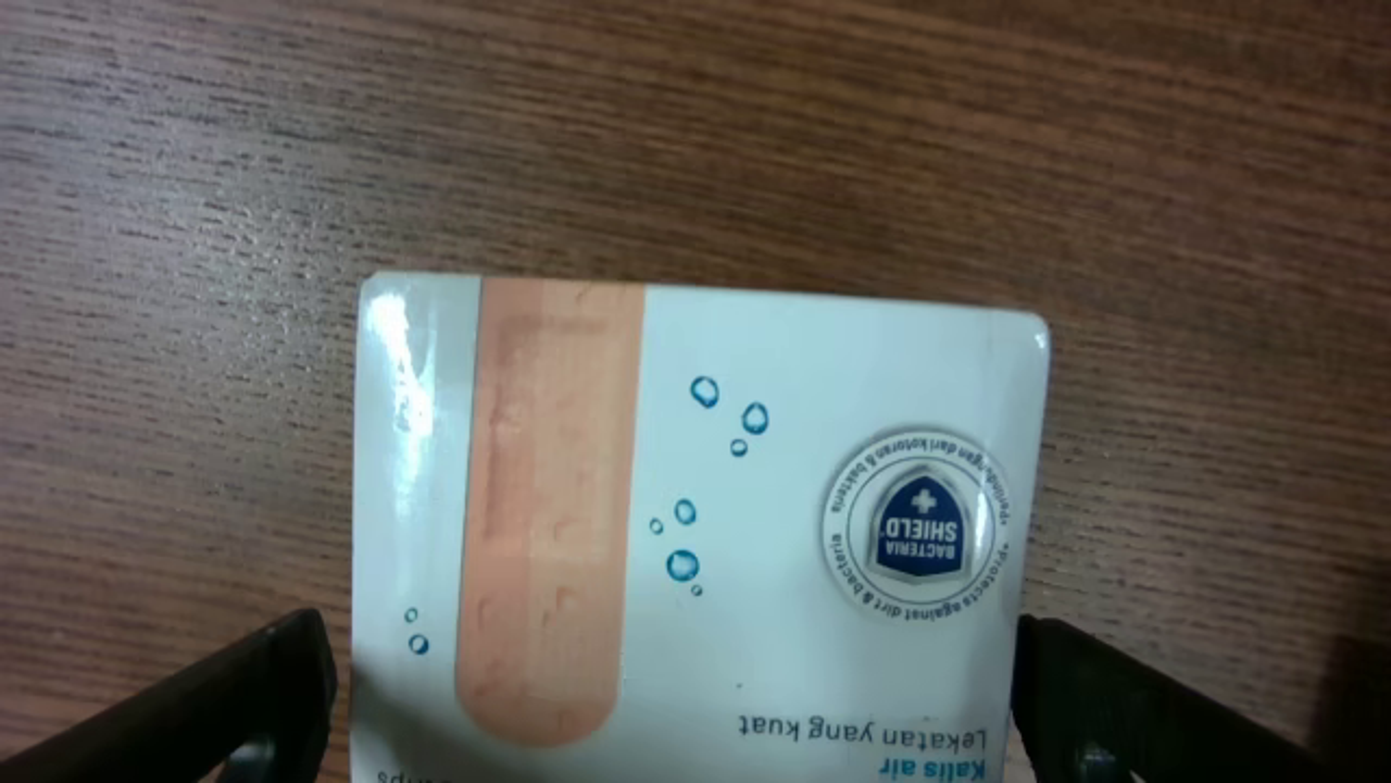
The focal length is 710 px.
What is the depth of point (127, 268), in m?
0.119
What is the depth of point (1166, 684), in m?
0.072
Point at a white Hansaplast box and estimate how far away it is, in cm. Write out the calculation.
Location: (692, 479)
Endpoints: (356, 528), (1025, 535)
Span in the image = sqrt((1025 - 356)^2 + (535 - 528)^2) = 669 px
True span: about 7.8 cm
Depth = focal length * true span / span in the image = 710 * 7.8 / 669 = 8.3 cm
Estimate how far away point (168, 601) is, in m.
0.121
